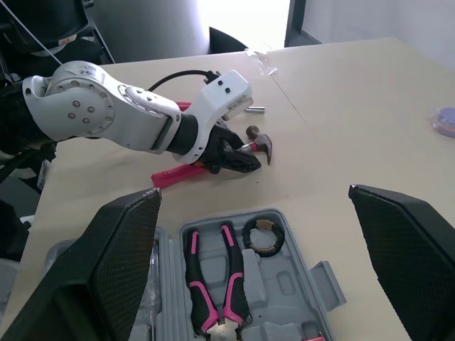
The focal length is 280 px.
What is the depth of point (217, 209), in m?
0.328
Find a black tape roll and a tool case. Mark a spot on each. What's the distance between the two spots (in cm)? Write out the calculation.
Black tape roll: pixel (269, 251), depth ≈ 27.5 cm
Tool case: pixel (291, 298), depth ≈ 24.5 cm
Gap across the image ≈ 3.7 cm
Depth gap = 27.5 - 24.5 = 3.0 cm
Total distance = √(gap across the image² + depth gap²) = √(3.7² + 3.0²) = 4.8 cm
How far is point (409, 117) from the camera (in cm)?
46.3
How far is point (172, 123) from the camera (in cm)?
28.5
